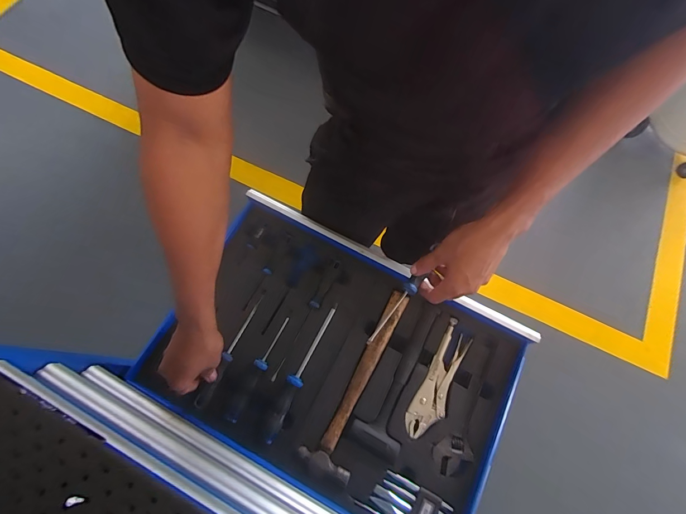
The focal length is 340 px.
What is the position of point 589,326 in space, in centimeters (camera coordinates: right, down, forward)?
(102.9, 29.2, 143.0)

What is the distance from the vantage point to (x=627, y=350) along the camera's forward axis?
1.32 metres

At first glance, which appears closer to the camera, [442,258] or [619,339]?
[442,258]

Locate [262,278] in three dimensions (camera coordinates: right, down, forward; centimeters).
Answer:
(-15.4, 4.1, 65.4)

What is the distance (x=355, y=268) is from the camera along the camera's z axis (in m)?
0.66

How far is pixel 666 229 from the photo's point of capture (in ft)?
4.67

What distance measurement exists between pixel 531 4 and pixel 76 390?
59.0cm

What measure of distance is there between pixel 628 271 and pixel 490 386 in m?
1.26

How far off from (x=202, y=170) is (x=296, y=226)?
0.33 meters

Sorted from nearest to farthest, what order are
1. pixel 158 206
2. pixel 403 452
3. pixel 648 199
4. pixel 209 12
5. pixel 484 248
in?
pixel 209 12 → pixel 158 206 → pixel 484 248 → pixel 403 452 → pixel 648 199

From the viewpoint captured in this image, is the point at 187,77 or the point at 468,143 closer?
the point at 187,77

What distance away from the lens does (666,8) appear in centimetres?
21.0

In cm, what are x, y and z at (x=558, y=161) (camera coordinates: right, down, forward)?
(22.7, -10.1, 36.1)

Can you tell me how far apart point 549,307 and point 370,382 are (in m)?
1.31

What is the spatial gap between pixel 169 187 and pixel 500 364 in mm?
591

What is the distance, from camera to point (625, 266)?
145.3 cm

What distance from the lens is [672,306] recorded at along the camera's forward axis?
1320 mm

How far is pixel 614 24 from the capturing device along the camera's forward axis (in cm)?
22.2

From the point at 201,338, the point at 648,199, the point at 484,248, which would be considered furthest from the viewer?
the point at 648,199

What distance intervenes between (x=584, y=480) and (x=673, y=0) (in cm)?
210.9

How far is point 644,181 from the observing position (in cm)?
150.4

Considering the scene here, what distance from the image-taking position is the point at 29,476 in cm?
26.4

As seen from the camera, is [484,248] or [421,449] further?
[421,449]
